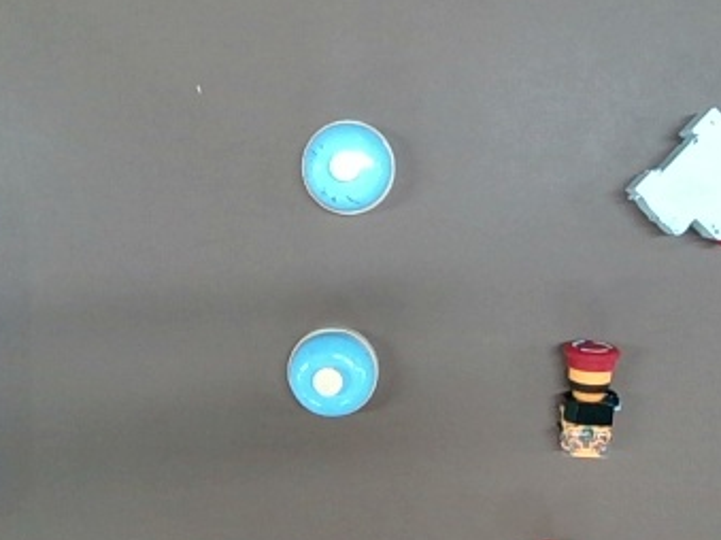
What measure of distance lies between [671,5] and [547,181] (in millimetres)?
144

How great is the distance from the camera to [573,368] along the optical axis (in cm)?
55.2

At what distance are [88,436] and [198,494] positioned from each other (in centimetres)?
9.2

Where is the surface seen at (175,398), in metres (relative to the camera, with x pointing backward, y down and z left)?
(-0.613, 0.095, 0.134)

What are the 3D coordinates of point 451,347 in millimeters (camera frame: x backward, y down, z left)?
(-585, 56, -66)

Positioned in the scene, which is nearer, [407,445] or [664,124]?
[664,124]

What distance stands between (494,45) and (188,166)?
0.230m

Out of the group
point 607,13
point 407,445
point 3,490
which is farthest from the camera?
point 3,490

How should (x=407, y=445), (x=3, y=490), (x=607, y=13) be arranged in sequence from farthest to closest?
(x=3, y=490) > (x=407, y=445) > (x=607, y=13)

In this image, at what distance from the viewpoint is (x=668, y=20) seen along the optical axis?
546 mm

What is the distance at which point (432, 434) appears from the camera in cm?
59.2

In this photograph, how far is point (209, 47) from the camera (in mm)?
587

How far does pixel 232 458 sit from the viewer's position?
2.008 ft

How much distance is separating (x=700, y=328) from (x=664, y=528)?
149 millimetres

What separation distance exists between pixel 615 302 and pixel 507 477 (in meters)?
0.149

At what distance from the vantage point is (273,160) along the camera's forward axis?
58.9 cm

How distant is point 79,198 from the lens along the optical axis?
608 millimetres

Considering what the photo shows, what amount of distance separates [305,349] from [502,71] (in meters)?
0.235

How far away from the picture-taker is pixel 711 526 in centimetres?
57.1

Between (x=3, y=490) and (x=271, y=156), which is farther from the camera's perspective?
(x=3, y=490)

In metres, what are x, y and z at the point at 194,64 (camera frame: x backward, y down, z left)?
(-0.589, -0.142, 0.114)

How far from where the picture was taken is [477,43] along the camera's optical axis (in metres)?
0.564
